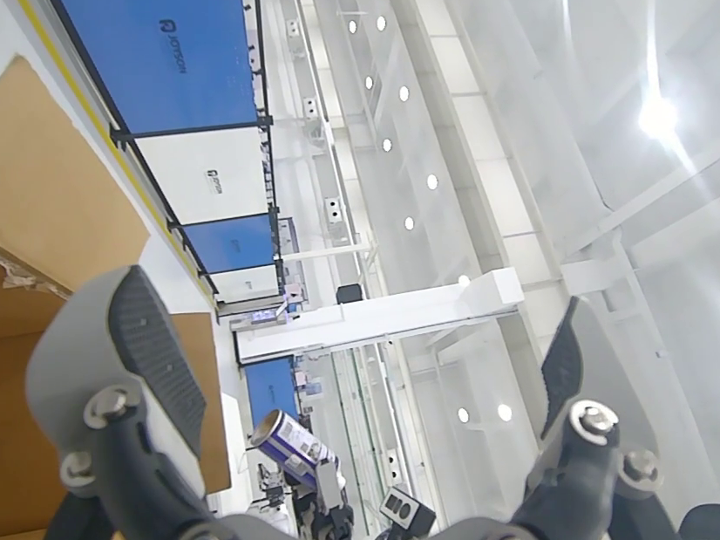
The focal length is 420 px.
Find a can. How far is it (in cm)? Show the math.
Position in the image: (280, 436)
Edge pixels: (281, 466), (309, 432)
Size in the image = √((309 - 281)² + (466 - 432)²) = 44 px
Physical size ≈ 4.4 cm
Depth = focal length · physical size / size in the image = 420 · 4.4 / 44 = 42.0 cm
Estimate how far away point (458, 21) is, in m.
6.10
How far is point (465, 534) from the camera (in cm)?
6.5
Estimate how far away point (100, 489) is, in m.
0.07
